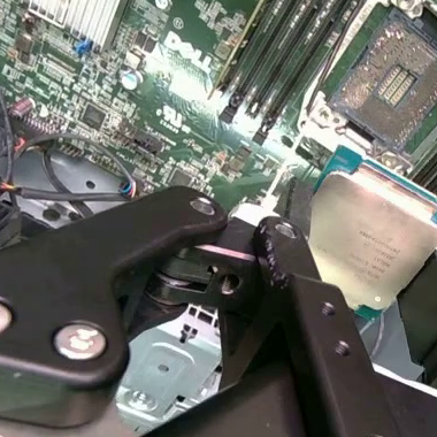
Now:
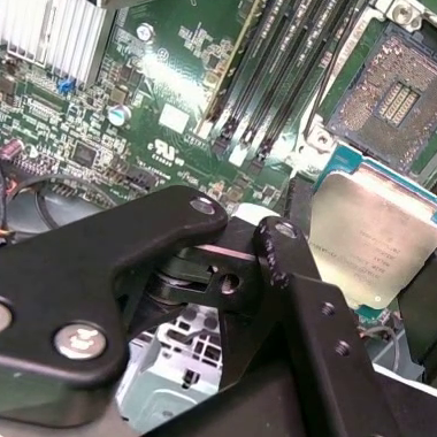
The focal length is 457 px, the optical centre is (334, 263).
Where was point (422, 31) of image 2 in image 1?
[423, 18]
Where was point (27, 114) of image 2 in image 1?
[40, 73]
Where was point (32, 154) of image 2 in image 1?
[42, 113]
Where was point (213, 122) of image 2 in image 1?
[222, 91]
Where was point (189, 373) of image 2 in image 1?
[186, 327]
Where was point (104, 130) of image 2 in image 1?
[115, 94]
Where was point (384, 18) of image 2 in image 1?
[389, 4]
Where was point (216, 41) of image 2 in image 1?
[230, 15]
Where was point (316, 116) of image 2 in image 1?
[319, 93]
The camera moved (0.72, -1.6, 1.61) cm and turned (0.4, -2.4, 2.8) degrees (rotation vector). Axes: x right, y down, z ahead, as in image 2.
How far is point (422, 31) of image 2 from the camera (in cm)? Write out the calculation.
Same point in image 1: (423, 18)
Lens distortion: small
Without the rotation = (423, 18) rotated by (-0.4, 2.4, -2.8) degrees = (431, 15)
Parallax in y = 15 - 31 = -16 px
Pixels from centre = 15 - 263 = -248 px
Depth = (focal length * move down - pixels from centre * move ahead) / parallax = (457 * (-1.6) - (-248) * 1.61) / (-16) = (-731.2 - (-399.28)) / (-16) = -331.92 / (-16) = 20.7 cm
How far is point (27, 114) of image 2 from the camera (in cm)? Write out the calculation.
Same point in image 1: (40, 73)
Lens distortion: too large to triangulate
Depth by eye: about 23.8 cm
